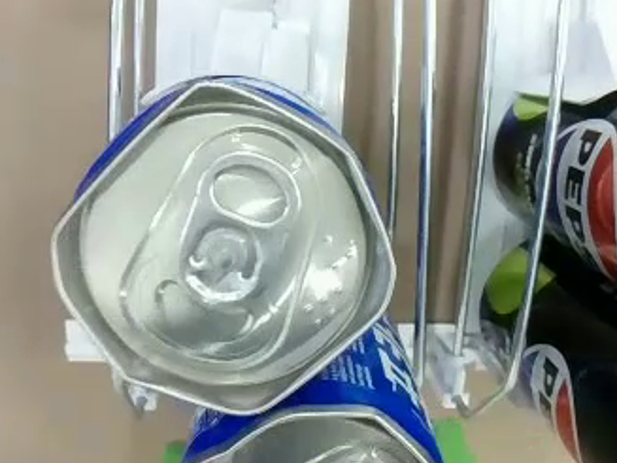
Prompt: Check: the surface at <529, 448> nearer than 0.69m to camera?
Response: yes

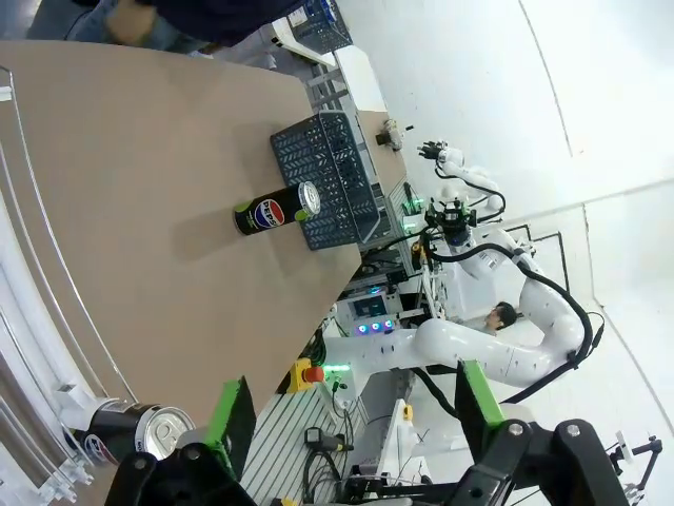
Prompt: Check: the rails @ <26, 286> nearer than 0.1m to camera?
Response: no

